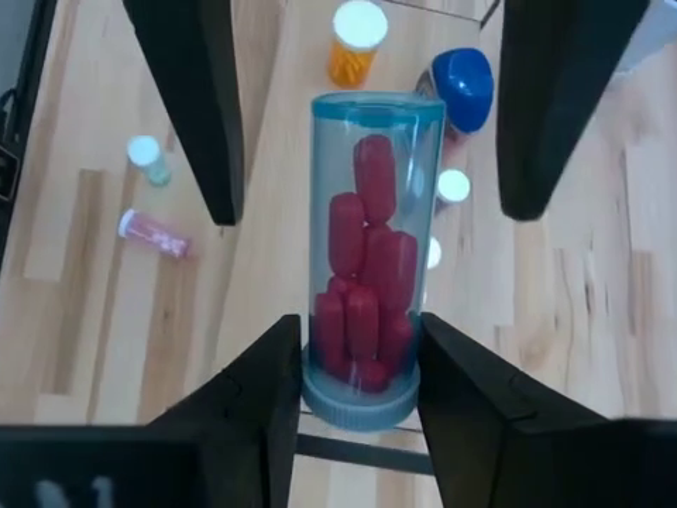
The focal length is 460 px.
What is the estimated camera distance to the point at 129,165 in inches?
17.24

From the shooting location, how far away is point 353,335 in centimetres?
9.0

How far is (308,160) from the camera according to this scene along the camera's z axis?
0.421m

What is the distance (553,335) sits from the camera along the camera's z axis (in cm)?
47.2

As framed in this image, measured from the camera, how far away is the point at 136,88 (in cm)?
45.4

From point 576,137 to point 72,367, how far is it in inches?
17.23

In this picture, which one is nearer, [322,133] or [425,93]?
[322,133]

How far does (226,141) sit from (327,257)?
0.029 m

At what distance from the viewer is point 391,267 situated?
87mm

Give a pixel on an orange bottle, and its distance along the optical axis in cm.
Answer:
(353,44), 37.5 cm

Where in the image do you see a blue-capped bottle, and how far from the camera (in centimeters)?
(461, 85), 35.9 centimeters

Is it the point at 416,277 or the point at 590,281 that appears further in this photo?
the point at 590,281

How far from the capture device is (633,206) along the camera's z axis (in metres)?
0.514

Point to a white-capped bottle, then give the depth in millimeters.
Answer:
(144, 153), 381 millimeters

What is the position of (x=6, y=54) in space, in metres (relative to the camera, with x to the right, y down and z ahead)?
(-0.978, -0.588, 1.273)

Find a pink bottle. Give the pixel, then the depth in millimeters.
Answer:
[155,233], 423 millimeters

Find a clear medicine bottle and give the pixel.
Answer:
(367, 240)

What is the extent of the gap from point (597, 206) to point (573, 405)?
50.8cm

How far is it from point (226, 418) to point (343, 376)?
37mm

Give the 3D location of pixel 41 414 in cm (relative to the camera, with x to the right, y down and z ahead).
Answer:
(-26.3, 14.2, 38.4)

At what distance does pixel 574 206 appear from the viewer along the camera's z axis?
1.650 ft
